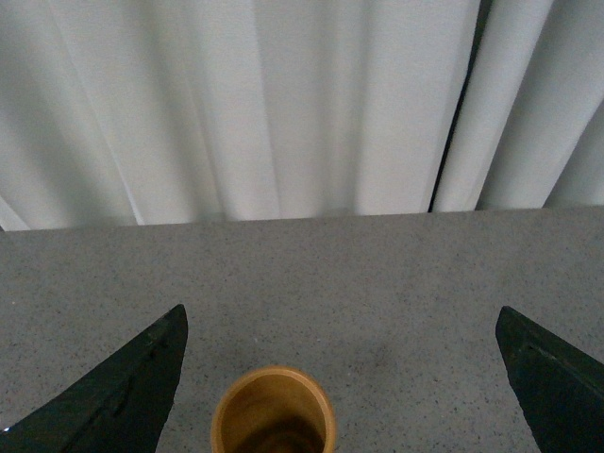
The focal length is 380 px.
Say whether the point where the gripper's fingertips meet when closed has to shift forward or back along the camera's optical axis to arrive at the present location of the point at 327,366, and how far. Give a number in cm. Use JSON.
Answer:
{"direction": "forward", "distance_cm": 30.4}

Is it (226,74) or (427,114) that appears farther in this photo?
(427,114)

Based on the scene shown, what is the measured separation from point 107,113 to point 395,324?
42.0cm

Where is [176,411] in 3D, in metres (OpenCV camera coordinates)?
(-0.126, 0.179, 0.371)

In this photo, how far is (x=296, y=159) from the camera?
514 millimetres

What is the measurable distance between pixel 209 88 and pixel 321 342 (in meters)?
0.324

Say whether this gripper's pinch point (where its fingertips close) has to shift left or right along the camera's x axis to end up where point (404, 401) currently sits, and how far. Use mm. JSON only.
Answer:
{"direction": "right", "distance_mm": 95}

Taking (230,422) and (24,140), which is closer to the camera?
(230,422)

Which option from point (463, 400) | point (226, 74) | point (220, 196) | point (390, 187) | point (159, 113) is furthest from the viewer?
point (220, 196)

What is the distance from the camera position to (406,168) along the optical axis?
52.2 cm

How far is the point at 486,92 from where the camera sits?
451 mm

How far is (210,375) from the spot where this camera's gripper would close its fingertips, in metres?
0.342

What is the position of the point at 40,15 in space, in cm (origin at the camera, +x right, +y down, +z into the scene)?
(-28.0, -23.1, 39.8)

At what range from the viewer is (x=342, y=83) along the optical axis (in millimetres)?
462

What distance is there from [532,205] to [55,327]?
69.1cm

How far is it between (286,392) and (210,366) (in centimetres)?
16.1

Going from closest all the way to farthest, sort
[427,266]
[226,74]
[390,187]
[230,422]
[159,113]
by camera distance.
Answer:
[230,422] < [226,74] < [159,113] < [427,266] < [390,187]

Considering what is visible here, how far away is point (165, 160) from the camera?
1.647ft

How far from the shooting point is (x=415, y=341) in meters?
0.425

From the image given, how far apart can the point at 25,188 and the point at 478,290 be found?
2.071ft

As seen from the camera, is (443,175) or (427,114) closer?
(427,114)

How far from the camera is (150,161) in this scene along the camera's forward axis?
0.496 m

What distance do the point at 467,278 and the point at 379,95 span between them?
0.260 m

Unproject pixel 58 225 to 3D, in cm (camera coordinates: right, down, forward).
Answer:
(-38.2, -1.0, 58.2)

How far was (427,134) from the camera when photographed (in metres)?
0.481

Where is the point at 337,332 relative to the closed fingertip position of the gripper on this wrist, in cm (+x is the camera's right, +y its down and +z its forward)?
(3.2, 9.5, 33.4)

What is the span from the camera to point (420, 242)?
53.9cm
